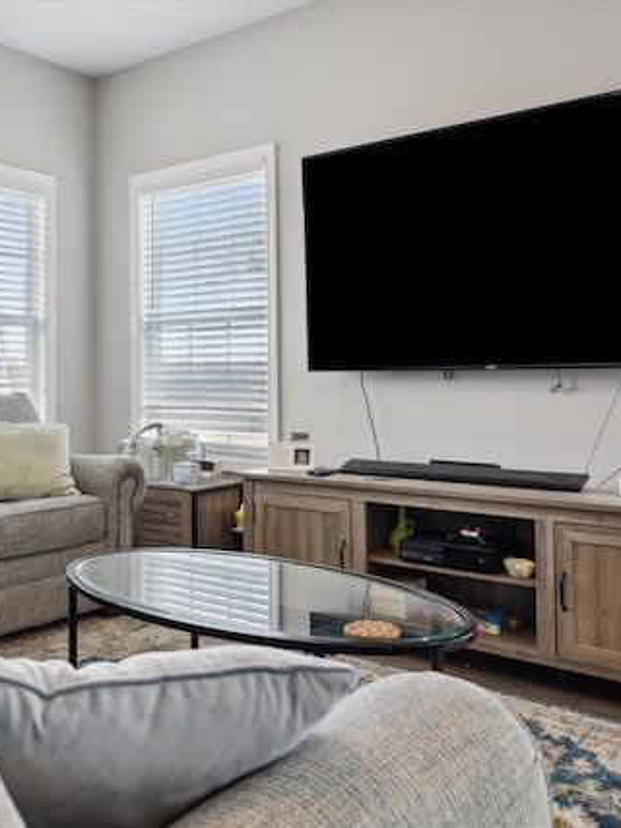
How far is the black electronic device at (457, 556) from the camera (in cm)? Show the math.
Edge pixels: (399, 544), (503, 558)
Actual size ≈ 39.2 cm
Size in pixels = √((503 − 399)² + (558 − 544)²) = 105 px
Focal length ≈ 790 px
Distance = focal length × actual size / size in pixels = 790 × 39.2 / 105 = 294.9 cm
